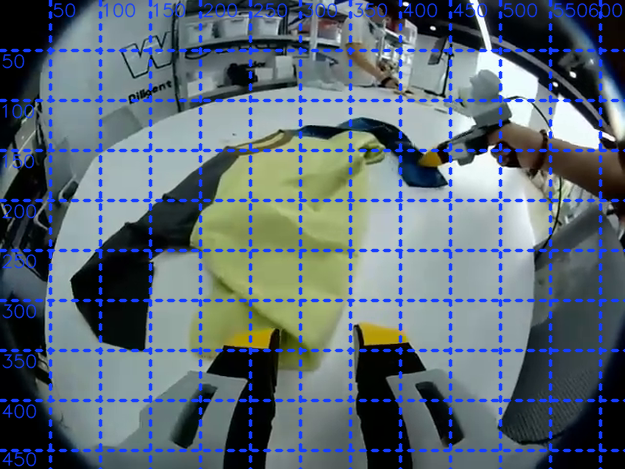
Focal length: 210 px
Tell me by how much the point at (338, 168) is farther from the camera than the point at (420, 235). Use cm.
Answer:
Around 3.3 centimeters.
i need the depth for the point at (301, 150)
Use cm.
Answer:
Around 31.2 centimeters.
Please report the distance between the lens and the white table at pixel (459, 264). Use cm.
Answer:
Around 18.0 centimeters.
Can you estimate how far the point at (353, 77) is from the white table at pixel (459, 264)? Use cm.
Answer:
Around 160.2 centimeters.
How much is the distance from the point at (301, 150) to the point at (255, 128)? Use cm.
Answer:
Around 18.2 centimeters.
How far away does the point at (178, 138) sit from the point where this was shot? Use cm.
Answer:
Around 39.8 centimeters.
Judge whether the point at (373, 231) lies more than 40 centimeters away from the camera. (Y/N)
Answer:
N.
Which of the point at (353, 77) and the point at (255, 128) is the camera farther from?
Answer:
The point at (353, 77).
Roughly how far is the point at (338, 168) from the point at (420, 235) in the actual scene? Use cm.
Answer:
Around 12.2 centimeters.
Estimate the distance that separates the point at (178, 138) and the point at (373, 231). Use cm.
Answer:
Around 51.4 centimeters.
